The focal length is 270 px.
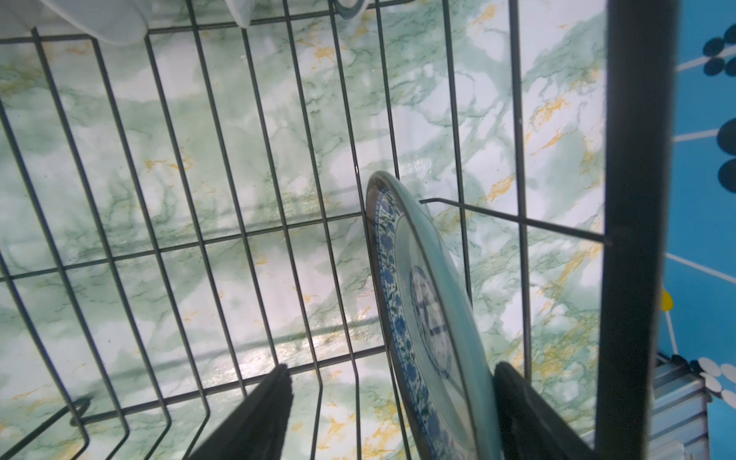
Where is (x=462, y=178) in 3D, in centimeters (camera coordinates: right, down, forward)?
(7.6, -3.9, 21.1)

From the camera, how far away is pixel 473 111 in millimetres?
202

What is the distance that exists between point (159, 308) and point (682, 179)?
1.504ft

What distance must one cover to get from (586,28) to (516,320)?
0.232m

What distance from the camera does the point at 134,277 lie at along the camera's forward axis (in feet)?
0.656

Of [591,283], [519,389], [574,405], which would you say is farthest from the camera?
[574,405]

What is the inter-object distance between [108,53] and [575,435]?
275 mm

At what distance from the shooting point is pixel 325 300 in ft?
0.711

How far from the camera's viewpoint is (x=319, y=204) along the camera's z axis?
0.202m

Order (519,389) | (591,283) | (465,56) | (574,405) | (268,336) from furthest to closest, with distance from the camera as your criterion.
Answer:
1. (574,405)
2. (591,283)
3. (268,336)
4. (465,56)
5. (519,389)

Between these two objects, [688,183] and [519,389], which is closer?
[519,389]

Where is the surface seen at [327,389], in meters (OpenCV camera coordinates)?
(-0.033, 0.124, 0.232)

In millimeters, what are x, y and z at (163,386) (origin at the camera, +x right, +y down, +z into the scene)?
(-153, 110, 217)

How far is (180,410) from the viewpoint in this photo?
0.727 ft

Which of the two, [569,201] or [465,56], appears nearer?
[465,56]

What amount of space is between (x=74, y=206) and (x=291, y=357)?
0.565 feet

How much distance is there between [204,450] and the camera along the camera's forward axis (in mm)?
69

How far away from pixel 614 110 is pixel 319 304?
20.0cm

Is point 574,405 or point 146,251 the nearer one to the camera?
point 146,251

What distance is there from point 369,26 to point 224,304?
21.2 cm

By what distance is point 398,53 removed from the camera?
189mm

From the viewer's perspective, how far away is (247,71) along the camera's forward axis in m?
0.181

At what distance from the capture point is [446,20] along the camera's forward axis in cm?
18.9
